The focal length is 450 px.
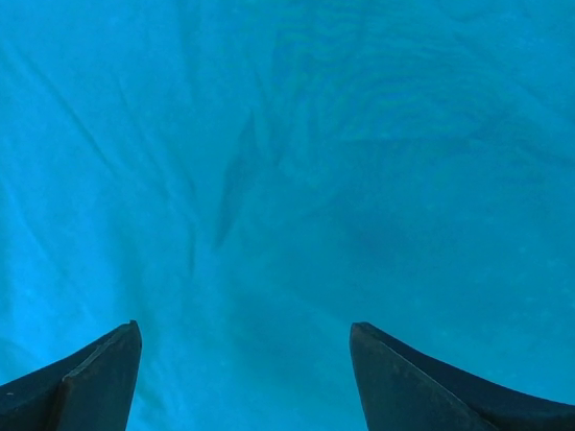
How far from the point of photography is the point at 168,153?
0.177m

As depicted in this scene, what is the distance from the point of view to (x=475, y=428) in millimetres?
70

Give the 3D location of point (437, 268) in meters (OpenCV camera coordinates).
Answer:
(0.059, 0.021, 0.184)

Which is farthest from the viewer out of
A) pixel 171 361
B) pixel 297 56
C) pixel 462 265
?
pixel 171 361

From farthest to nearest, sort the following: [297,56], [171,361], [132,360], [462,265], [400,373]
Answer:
[171,361], [462,265], [297,56], [132,360], [400,373]

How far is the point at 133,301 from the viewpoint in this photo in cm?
20.1

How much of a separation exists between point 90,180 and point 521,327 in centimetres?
18.7

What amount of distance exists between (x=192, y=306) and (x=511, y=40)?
0.159 meters

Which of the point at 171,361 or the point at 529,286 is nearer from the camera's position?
the point at 529,286

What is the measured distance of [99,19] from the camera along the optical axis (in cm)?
16.2

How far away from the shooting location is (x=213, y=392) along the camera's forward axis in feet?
0.701

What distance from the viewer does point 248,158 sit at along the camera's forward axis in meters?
0.176

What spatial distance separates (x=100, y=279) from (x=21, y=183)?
0.054 metres

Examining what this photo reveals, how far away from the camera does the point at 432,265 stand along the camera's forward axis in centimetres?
18.4

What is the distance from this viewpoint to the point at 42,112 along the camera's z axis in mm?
175

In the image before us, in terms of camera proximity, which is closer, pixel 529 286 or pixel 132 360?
pixel 132 360

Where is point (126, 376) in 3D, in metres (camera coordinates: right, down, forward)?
(-0.045, 0.045, 0.123)

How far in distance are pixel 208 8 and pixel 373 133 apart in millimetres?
74

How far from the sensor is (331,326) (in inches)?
7.75

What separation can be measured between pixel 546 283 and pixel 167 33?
17.3 cm

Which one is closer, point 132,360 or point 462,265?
point 132,360

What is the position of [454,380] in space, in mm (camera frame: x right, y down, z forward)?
(32, 32, 90)

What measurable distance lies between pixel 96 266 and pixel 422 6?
0.544 ft
